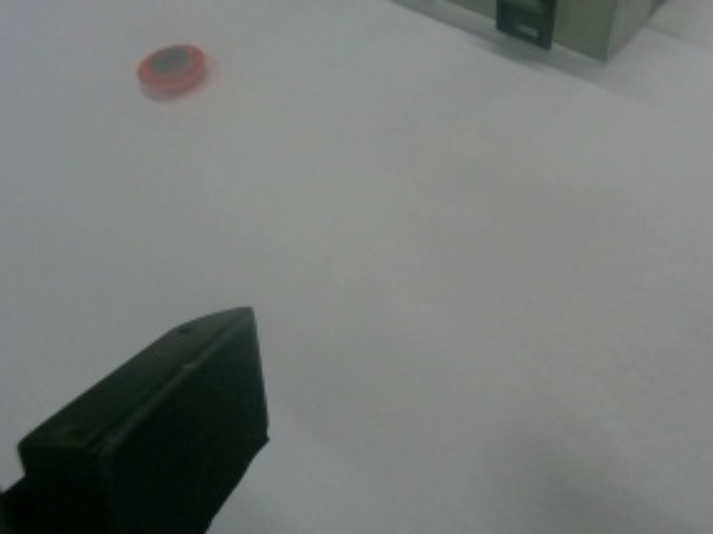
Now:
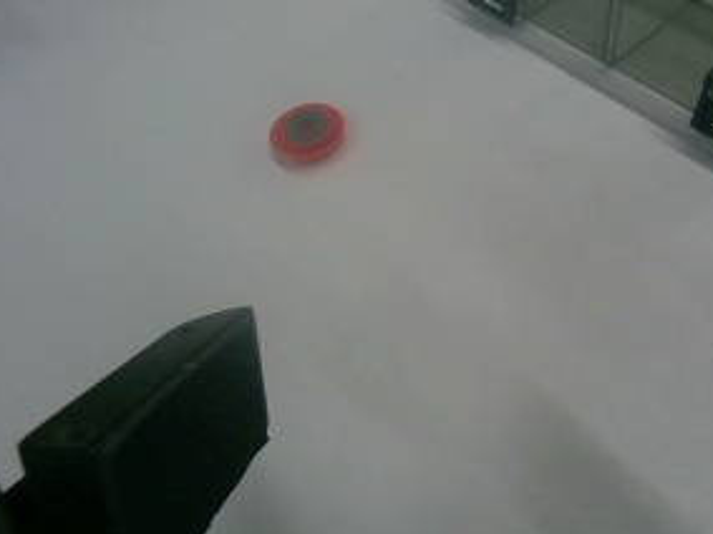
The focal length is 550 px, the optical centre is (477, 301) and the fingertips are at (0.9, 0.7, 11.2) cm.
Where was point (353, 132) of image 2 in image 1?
[214, 63]
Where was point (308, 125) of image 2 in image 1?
[173, 63]
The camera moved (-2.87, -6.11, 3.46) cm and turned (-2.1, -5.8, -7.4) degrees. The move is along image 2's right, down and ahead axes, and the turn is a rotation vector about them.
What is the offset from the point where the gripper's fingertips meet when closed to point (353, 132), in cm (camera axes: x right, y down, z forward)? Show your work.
In image 1: (214, 63)
Lens distortion: small
With the camera's turn undone = (214, 63) rotated by (2.1, 5.8, 7.4) degrees = (308, 21)
Disparity in y = 21 - 132 = -111 px
Pixels from centre = 21 - 301 = -280 px
Depth = (focal length · move down - pixels from centre · move ahead) / disparity = (550 · (-6.11) - (-280) · 3.46) / (-111) = (-3360.5 - (-968.8)) / (-111) = -2391.7 / (-111) = 21.5 cm
Right of the camera = (x - centre x) · depth / focal length = (353 - 477) · 21.5 / 550 = -4.8 cm
Down from the camera = (y - centre y) · depth / focal length = (132 - 301) · 21.5 / 550 = -6.6 cm
From the fingertips = (right, down, depth) - fingertips = (-4.8, -6.6, 21.5) - (0.9, 0.7, 11.2) = (-5.7, -7.3, 10.3) cm
If I closed now, would that point be between the fingertips? no
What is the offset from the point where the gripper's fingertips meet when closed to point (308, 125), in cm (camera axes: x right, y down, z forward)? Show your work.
In image 1: (173, 63)
Lens distortion: small
With the camera's turn undone = (173, 63) rotated by (2.1, 5.8, 7.4) degrees = (270, 18)
Disparity in y = 18 - 125 = -107 px
Pixels from centre = 18 - 301 = -283 px
Depth = (focal length · move down - pixels from centre · move ahead) / disparity = (550 · (-6.11) - (-283) · 3.46) / (-107) = (-3360.5 - (-979.18)) / (-107) = -2381.32 / (-107) = 22.3 cm
Right of the camera = (x - centre x) · depth / focal length = (308 - 477) · 22.3 / 550 = -6.9 cm
Down from the camera = (y - centre y) · depth / focal length = (125 - 301) · 22.3 / 550 = -7.1 cm
From the fingertips = (right, down, depth) - fingertips = (-6.9, -7.1, 22.3) - (0.9, 0.7, 11.2) = (-7.8, -7.8, 11.1) cm
If I closed now, would that point be between the fingertips? no
